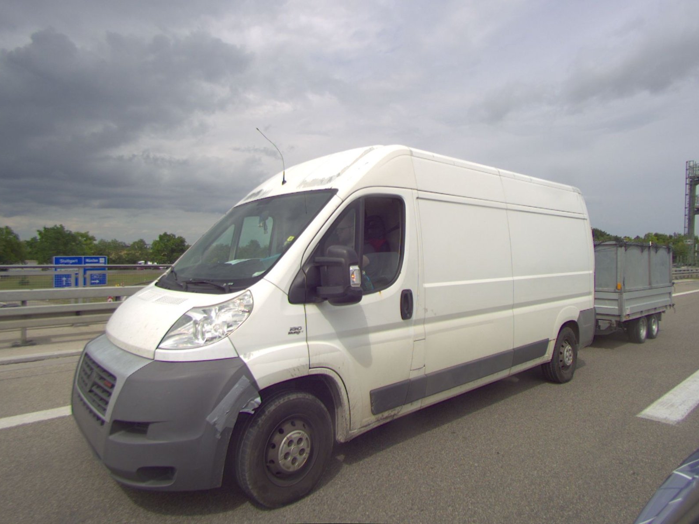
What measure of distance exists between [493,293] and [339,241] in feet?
6.08

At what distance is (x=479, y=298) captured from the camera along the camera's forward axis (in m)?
3.98

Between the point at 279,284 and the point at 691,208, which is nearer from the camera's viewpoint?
the point at 279,284

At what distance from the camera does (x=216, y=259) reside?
4.09 m

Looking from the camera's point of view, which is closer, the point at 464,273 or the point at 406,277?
the point at 406,277

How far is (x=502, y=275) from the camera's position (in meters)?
4.26

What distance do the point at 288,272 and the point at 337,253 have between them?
1.18ft

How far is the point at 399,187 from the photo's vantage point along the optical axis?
3364mm

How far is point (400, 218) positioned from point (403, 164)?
0.70 m

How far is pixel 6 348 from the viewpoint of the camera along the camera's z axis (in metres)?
6.30

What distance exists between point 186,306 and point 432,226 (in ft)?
6.68

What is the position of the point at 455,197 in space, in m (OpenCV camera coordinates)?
(0.94, -0.55, 3.85)

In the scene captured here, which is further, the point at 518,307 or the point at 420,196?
the point at 518,307

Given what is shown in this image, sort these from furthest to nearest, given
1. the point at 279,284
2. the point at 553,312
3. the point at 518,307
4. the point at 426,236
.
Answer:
the point at 553,312, the point at 518,307, the point at 426,236, the point at 279,284

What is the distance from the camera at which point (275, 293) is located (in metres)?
2.81

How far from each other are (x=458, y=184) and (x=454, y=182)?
50mm

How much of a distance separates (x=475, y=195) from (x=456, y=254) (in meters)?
0.65

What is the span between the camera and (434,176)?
12.2 feet

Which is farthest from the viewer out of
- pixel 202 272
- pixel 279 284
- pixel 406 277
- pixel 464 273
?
pixel 202 272

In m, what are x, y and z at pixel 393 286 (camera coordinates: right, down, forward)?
(0.33, 0.18, 3.30)

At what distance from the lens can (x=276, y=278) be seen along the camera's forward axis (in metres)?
2.96

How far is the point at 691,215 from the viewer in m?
42.7

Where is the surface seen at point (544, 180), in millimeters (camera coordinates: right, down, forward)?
(2291, -917, 5148)
